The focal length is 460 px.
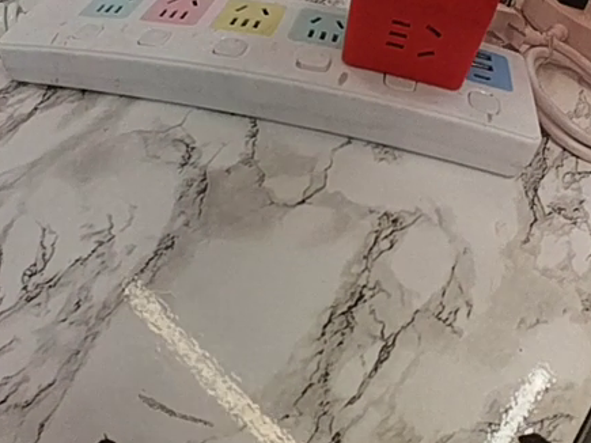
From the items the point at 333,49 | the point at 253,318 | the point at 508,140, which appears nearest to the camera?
the point at 253,318

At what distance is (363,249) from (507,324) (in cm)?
6.8

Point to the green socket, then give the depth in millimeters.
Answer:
[317,26], 224 millimeters

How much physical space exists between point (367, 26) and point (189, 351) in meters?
0.145

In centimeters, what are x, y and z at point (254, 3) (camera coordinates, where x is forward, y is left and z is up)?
(23.5, 2.3, 12.1)

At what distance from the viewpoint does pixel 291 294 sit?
0.175m

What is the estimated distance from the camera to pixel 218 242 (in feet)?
0.608

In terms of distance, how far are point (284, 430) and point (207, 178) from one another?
0.113 meters

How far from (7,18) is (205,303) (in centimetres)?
23.1

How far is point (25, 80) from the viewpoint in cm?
23.4

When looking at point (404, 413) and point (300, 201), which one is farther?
point (300, 201)

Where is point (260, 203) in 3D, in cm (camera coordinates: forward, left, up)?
(19.8, 1.5, 0.8)

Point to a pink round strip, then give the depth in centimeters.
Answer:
(579, 26), 27.6 centimeters

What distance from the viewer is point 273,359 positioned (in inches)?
6.28

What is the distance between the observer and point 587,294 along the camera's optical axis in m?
0.179

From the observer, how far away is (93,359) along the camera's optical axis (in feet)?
0.506

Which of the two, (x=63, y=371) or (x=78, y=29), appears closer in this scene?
(x=63, y=371)

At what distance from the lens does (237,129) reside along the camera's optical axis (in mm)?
222

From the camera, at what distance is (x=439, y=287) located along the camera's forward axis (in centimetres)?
17.9
